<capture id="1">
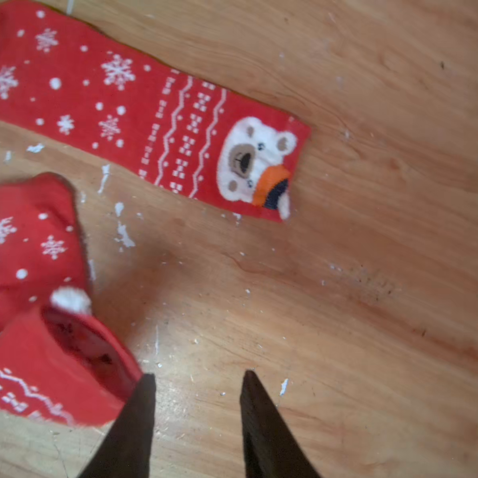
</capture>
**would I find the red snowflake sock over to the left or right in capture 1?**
left

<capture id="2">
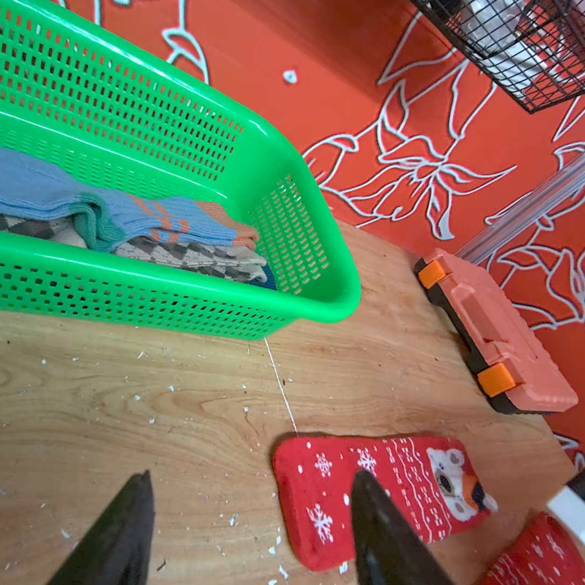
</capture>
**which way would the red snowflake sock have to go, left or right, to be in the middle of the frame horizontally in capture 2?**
left

